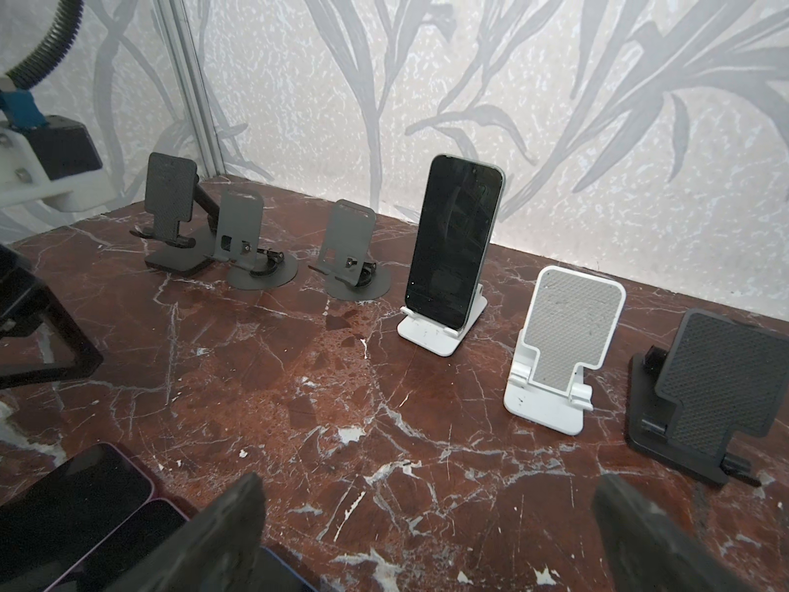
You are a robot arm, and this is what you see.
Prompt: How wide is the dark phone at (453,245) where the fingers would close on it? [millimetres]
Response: about 68 mm

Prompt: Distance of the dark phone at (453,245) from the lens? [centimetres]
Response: about 31.3 cm

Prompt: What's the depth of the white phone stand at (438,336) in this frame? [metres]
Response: about 0.348 m

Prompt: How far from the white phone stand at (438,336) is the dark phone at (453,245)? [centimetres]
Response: about 9.1 cm

